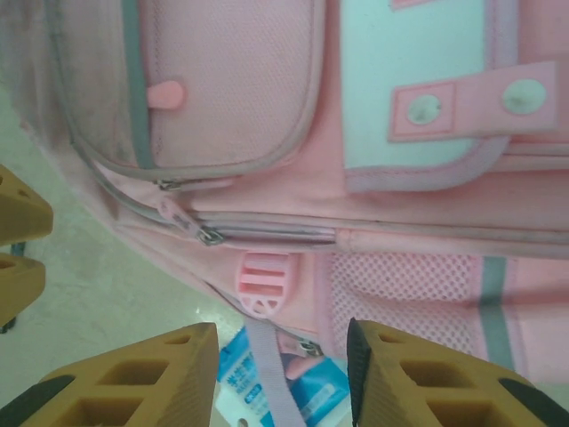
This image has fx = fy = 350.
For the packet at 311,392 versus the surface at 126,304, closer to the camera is the packet at 311,392.
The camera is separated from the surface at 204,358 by 8.0 centimeters.
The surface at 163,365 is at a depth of 7.1 centimeters.
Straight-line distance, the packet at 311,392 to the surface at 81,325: 21.6 centimeters.
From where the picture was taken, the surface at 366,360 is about 7.6 centimeters away.
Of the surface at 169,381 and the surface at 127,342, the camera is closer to the surface at 169,381.
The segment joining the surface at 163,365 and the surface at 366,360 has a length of 4.3 centimeters.
